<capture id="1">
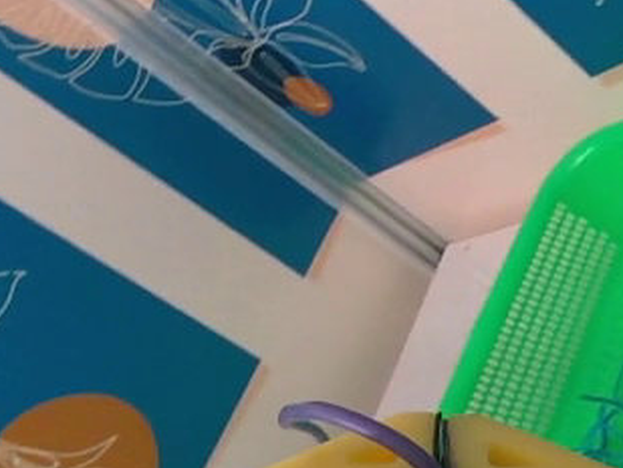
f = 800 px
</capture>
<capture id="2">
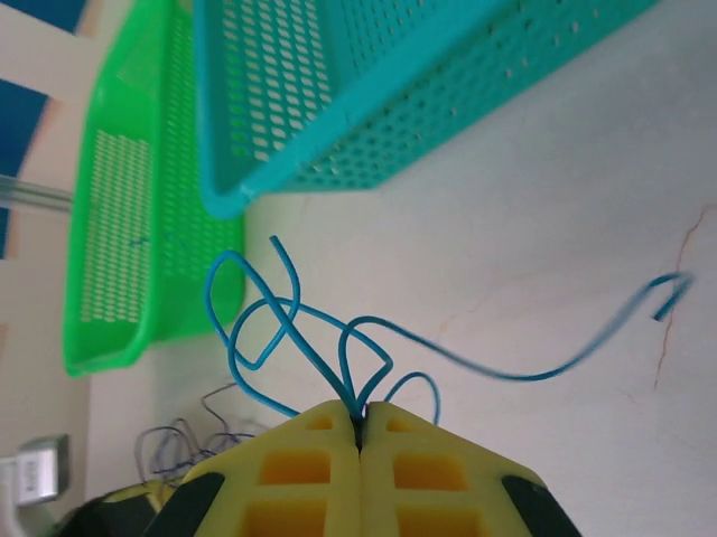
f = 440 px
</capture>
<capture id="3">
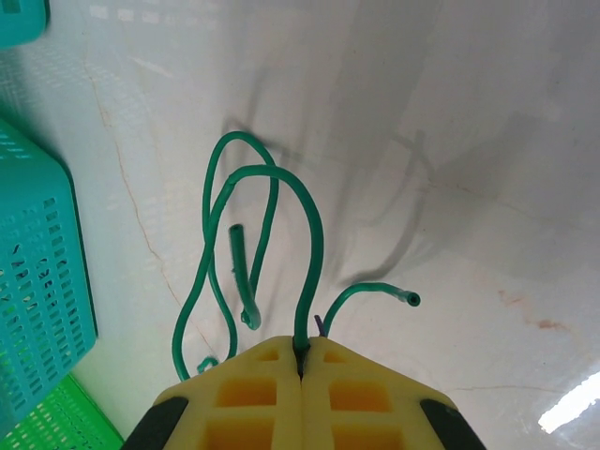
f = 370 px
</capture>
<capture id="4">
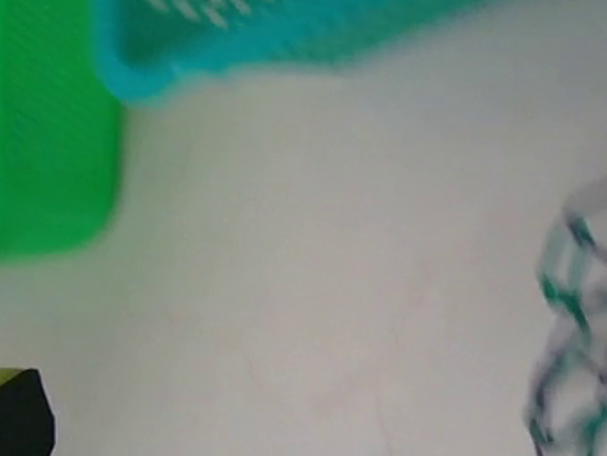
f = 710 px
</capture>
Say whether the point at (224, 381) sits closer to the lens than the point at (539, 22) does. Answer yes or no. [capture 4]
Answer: no
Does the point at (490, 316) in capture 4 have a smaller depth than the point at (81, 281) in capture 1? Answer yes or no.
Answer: yes
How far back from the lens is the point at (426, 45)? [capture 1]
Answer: approximately 72 cm
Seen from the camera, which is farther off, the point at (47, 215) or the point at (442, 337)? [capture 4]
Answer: the point at (47, 215)
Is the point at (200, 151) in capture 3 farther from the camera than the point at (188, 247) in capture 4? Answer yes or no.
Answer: no
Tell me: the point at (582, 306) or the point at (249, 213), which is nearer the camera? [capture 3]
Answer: the point at (582, 306)
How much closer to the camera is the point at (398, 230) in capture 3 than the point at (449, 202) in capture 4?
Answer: 17 cm
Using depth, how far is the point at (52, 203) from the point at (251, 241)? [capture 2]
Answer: approximately 62 cm
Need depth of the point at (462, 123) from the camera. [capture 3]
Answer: approximately 9 cm
